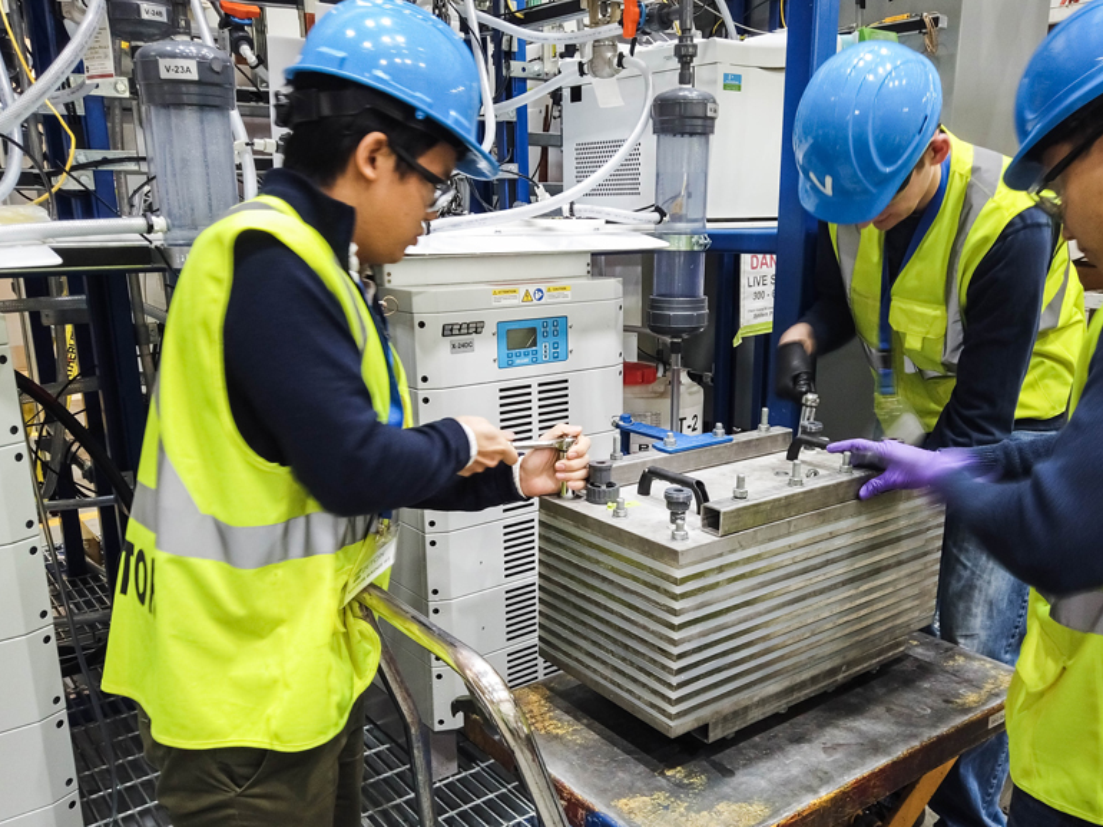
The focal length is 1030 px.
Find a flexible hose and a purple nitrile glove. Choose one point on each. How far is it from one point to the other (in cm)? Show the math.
Flexible hose: at (580, 185), depth ≈ 187.8 cm
Purple nitrile glove: at (903, 463), depth ≈ 117.8 cm
Difference in the image plane ≈ 59.3 cm
Depth difference = 187.8 − 117.8 = 70.0 cm
Total distance = √(difference in the image plane² + depth difference²) = √(59.3² + 70.0²) = 91.7 cm
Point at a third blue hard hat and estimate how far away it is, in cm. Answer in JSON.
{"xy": [404, 66], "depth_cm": 107.4}
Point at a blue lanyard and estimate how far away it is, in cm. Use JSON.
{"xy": [887, 287], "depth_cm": 155.3}
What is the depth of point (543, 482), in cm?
125.3
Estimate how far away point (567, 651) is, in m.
1.22
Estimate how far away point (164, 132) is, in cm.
163.1
